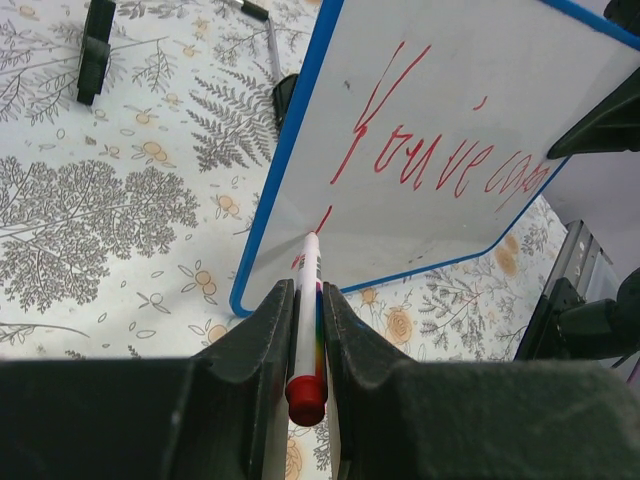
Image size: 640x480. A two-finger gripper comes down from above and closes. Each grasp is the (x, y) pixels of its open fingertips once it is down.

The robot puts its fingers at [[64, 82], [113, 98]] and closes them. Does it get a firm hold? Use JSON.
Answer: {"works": true}

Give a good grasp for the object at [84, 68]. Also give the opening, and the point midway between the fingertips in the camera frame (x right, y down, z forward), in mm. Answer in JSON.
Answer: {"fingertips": [[56, 73], [120, 96]], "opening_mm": 36, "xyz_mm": [-140, -100, 245]}

